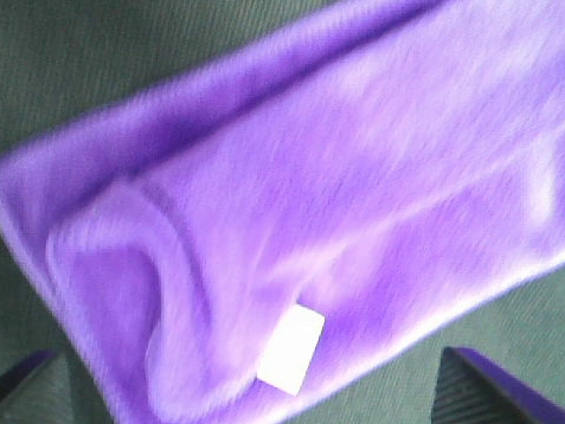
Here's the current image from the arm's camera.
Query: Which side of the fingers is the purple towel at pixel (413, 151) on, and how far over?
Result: I'd say 64 millimeters right.
